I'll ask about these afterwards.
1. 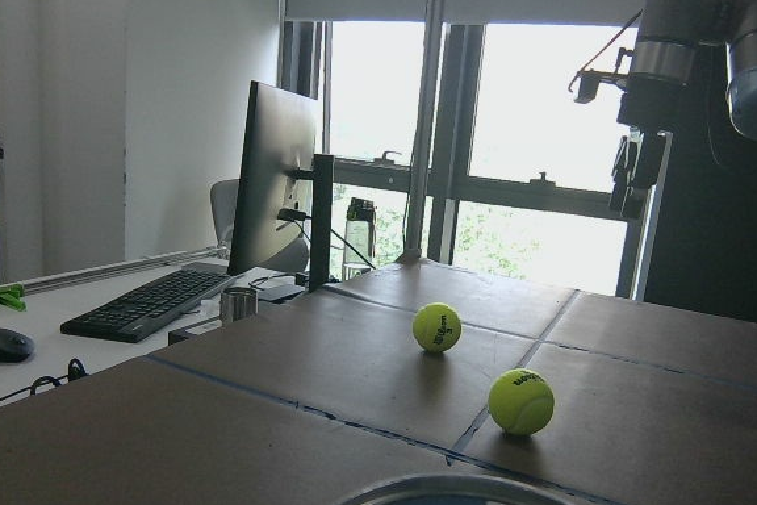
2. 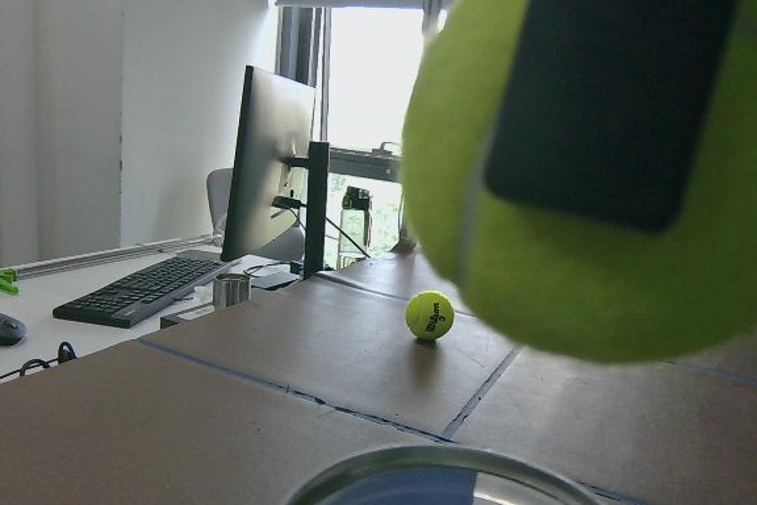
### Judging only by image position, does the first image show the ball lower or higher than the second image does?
lower

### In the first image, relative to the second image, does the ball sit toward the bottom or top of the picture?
bottom

